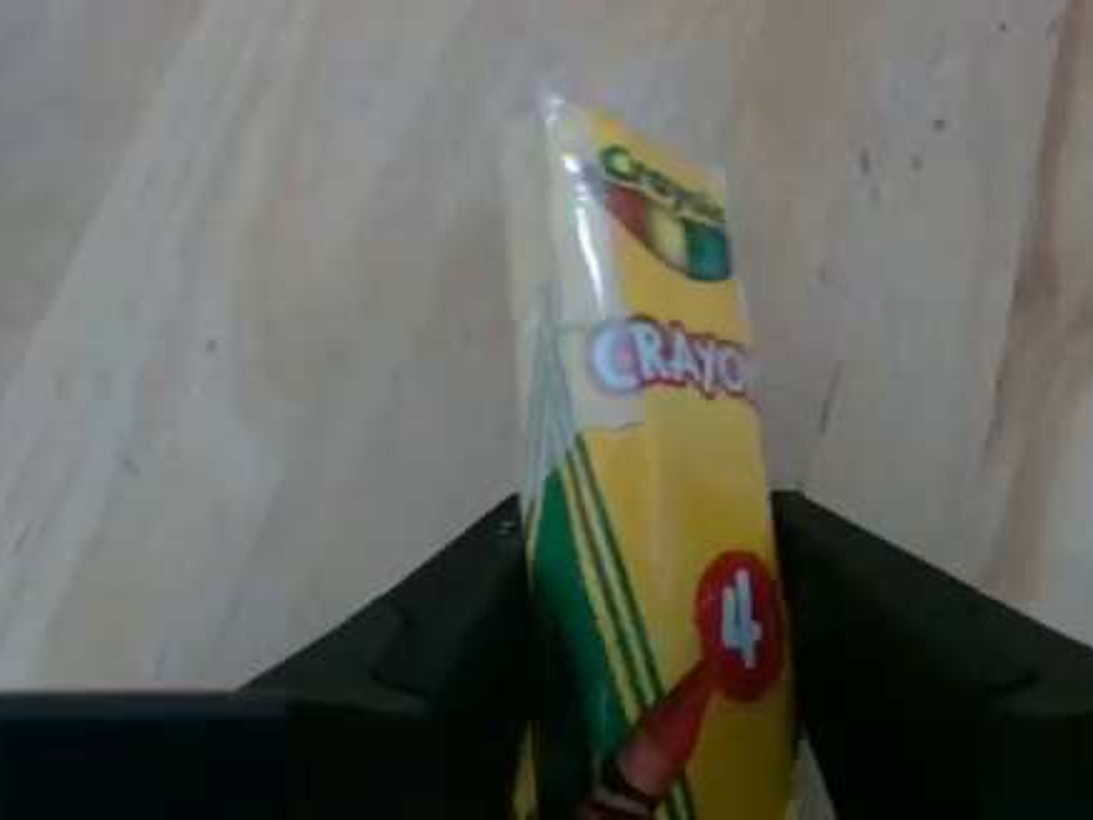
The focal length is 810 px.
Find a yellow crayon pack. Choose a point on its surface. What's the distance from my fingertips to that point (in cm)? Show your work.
Where the fingertips would meet: pixel (647, 519), depth ≈ 11.0 cm
Yellow crayon pack: pixel (654, 483), depth ≈ 8.3 cm
Forward = object depth - fingertip depth = 8.3 - 11.0 = -2.7 cm
Right of the fingertips ≈ -0.2 cm
Down from the fingertips ≈ -0.8 cm
Straight-line distance = √(forward² + right² + down²) = √((-2.7)² + (-0.2)² + (-0.8)²) = 2.8 cm
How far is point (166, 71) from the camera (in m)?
0.13
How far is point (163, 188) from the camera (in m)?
0.12
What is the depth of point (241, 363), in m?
0.12
